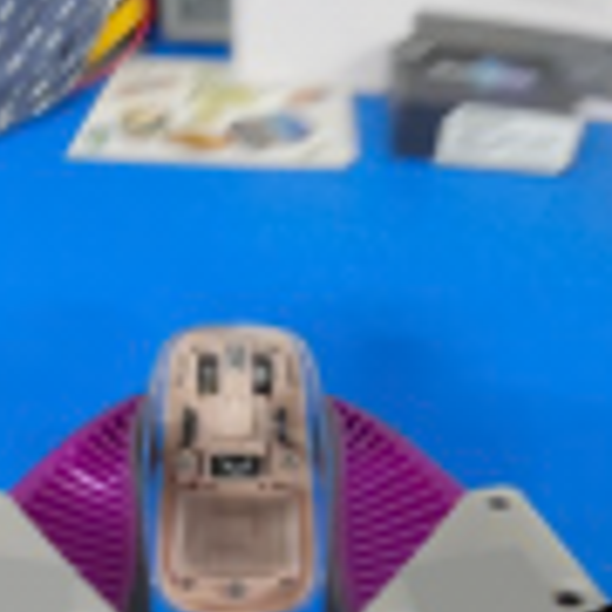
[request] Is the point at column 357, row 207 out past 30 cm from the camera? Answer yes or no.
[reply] Yes.
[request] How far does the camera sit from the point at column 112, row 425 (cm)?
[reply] ~13.4 cm.
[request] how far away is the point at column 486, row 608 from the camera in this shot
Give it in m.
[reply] ~0.079 m.
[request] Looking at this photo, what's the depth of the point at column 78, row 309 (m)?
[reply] ~0.320 m.
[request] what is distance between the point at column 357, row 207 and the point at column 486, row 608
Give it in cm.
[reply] ~33.1 cm.
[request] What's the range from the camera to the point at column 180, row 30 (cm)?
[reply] ~50.9 cm.
